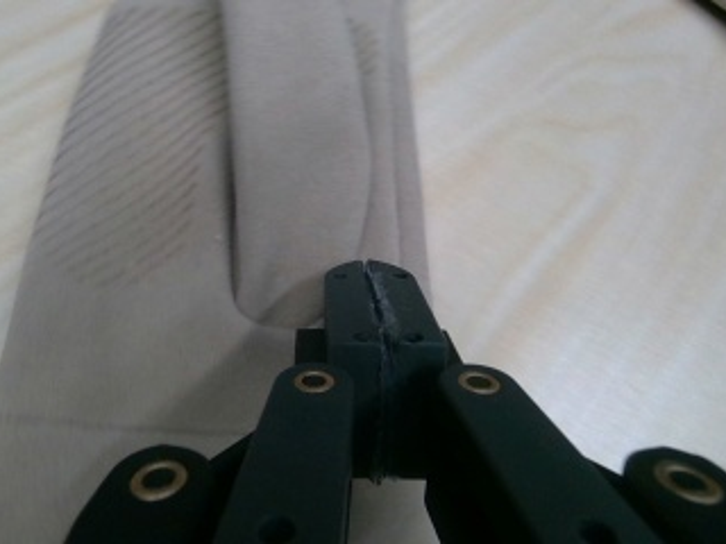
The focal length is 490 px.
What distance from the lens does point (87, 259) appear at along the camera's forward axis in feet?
0.301

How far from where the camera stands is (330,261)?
0.106 meters

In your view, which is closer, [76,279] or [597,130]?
[76,279]

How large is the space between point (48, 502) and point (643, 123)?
0.600 feet

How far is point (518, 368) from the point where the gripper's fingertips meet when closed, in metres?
0.040

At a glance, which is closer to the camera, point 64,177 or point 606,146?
point 64,177

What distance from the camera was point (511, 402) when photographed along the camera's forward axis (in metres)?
0.069

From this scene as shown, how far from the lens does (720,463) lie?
0.121m

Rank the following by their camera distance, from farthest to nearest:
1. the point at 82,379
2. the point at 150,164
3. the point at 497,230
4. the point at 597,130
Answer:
1. the point at 597,130
2. the point at 497,230
3. the point at 150,164
4. the point at 82,379

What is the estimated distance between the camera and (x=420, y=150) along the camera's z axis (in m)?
0.140

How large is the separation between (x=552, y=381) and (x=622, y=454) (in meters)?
0.022

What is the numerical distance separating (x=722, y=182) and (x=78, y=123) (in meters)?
0.182

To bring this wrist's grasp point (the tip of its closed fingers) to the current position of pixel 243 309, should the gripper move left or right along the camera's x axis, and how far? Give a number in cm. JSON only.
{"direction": "left", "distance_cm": 2.4}

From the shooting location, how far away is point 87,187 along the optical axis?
98 millimetres

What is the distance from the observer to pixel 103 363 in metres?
0.086

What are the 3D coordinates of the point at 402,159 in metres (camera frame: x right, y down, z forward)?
(0.010, -0.029, 0.130)

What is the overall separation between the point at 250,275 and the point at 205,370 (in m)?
0.021

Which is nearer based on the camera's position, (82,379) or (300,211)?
(82,379)

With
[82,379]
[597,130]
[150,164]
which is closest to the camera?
[82,379]

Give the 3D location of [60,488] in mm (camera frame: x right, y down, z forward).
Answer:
(-50, 36, 77)

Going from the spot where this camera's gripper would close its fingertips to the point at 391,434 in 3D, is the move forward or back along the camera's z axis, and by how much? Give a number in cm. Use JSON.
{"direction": "back", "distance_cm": 3.5}

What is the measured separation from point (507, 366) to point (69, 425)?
9.3 cm

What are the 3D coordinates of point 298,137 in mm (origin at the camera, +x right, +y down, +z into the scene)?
(-16, -33, 120)

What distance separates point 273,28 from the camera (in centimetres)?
13.5

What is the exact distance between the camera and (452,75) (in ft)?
0.503

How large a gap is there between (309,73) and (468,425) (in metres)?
0.102

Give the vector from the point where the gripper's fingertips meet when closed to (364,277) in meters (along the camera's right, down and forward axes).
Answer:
(0.000, -0.006, -0.017)
